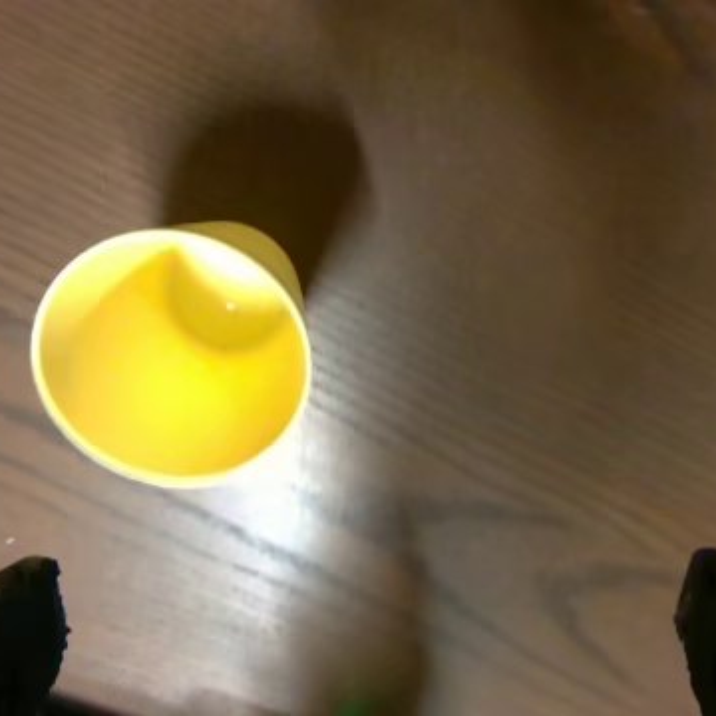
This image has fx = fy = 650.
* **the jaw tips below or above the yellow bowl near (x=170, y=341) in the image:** below
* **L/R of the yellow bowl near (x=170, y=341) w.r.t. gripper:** left
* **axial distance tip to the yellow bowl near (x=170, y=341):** 6 inches
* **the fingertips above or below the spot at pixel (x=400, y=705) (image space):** above
